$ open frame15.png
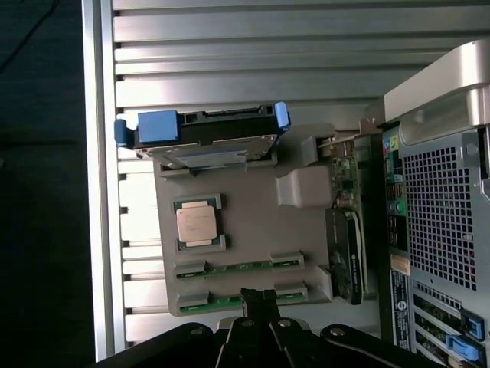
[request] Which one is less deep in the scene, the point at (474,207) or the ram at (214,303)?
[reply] The point at (474,207).
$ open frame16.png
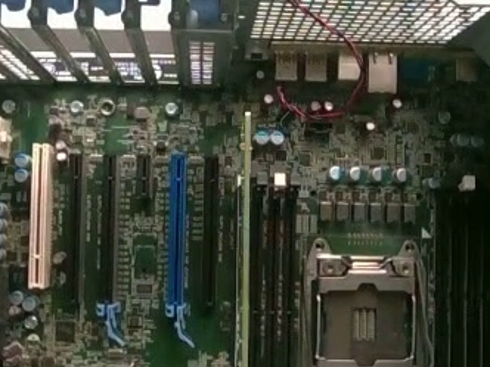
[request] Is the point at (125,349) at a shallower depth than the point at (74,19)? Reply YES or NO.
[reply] NO.
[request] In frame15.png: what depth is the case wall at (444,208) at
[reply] 25.3 centimeters.
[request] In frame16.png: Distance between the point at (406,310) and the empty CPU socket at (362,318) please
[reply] 2.8 centimeters.
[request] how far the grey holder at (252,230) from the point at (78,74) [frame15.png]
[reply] 122.1 centimeters.
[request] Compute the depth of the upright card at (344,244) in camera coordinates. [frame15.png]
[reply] 28.9 centimeters.
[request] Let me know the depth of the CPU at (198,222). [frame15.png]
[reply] 33.8 centimeters.
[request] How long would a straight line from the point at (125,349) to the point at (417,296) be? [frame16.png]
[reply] 18.2 centimeters.
